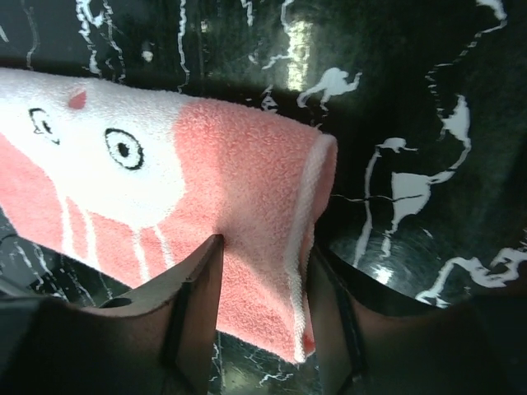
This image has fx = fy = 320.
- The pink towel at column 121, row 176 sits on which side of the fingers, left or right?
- left
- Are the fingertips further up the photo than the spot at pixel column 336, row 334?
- yes
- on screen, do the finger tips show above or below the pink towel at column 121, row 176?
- below
